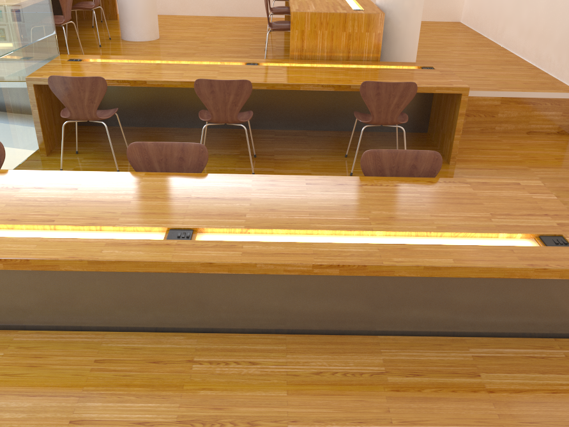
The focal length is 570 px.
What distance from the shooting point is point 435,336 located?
83.2 inches

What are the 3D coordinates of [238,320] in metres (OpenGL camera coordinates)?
(-0.17, -0.40, -2.09)

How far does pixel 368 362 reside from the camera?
6.49 feet

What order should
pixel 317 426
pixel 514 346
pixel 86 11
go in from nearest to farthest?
1. pixel 317 426
2. pixel 514 346
3. pixel 86 11

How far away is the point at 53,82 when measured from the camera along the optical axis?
3769mm

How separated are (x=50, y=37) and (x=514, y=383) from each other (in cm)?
423

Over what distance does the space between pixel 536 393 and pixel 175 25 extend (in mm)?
6617

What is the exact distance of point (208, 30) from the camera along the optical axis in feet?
23.3

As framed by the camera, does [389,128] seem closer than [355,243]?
No

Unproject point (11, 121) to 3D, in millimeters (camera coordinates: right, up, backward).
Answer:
(-1936, 652, -4019)

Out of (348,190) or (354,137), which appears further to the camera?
(354,137)

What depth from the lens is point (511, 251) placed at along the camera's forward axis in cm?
207

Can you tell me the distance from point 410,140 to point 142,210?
10.2ft

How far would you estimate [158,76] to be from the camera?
13.6 feet

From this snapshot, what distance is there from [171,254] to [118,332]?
14.9 inches

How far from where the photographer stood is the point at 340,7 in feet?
15.9

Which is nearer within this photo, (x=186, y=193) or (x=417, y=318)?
(x=417, y=318)

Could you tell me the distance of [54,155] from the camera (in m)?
4.34

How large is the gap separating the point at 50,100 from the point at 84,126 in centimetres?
59

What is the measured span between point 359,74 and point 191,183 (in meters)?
2.29

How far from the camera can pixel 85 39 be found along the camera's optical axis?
639cm

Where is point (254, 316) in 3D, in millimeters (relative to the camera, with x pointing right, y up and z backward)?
(-111, -379, -2080)

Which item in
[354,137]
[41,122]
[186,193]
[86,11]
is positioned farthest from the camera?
[86,11]
